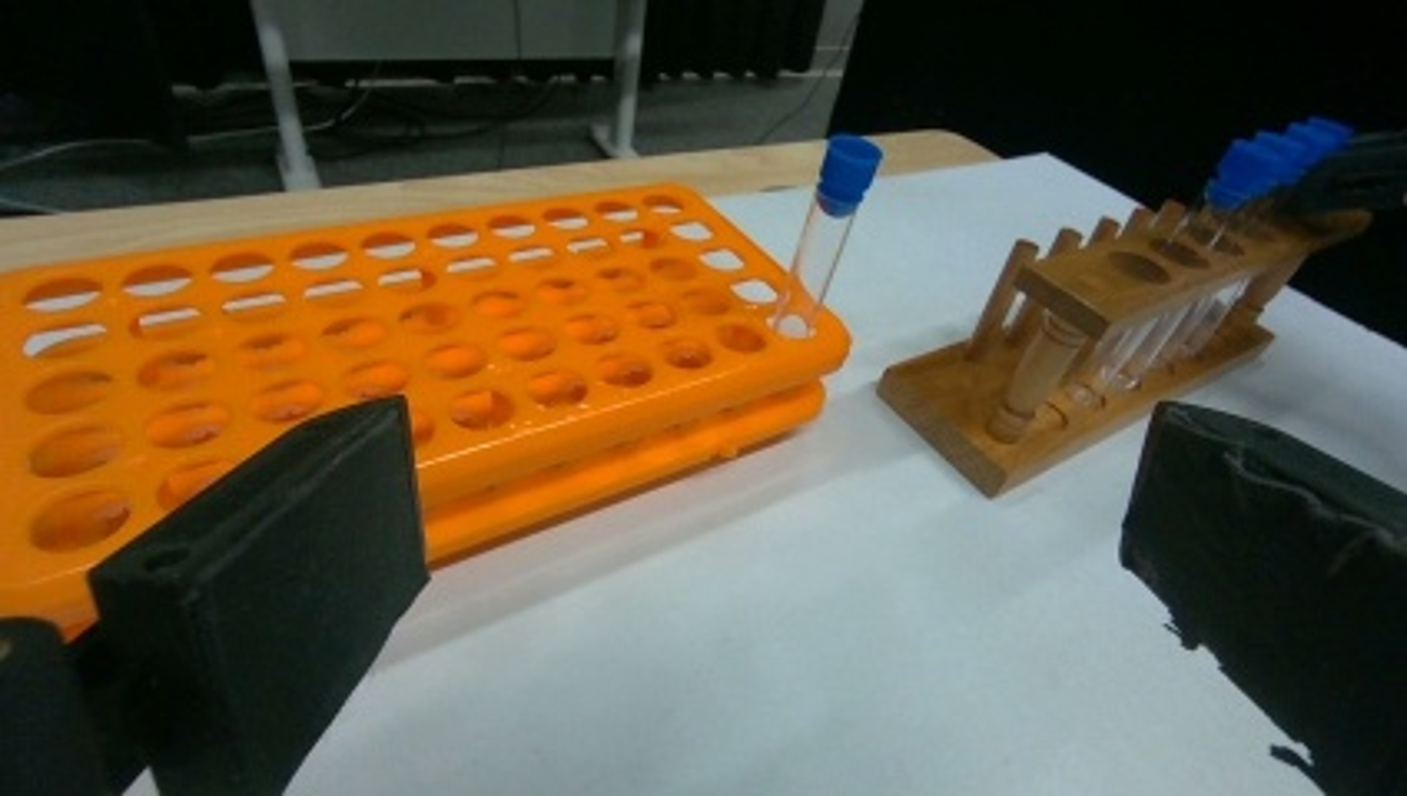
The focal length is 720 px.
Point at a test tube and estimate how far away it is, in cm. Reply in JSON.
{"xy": [851, 154], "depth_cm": 21.2}
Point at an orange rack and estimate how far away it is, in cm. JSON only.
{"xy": [589, 363], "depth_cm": 22.3}
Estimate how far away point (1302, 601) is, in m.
0.065
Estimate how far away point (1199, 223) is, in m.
0.287
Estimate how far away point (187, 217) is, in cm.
35.5
